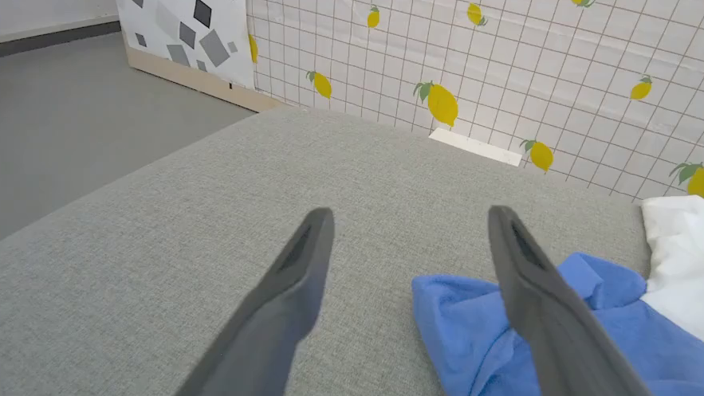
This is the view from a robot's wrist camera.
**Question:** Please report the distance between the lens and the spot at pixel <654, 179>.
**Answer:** I'd say 74.7cm.

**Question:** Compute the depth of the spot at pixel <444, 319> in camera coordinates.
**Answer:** 19.4cm from the camera.

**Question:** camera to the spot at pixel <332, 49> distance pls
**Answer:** Roughly 97.4cm from the viewpoint.

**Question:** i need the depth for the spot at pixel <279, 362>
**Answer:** Maybe 7.5cm.

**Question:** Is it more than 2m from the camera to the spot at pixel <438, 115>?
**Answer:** no

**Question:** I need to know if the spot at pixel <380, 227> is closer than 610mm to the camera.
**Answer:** yes

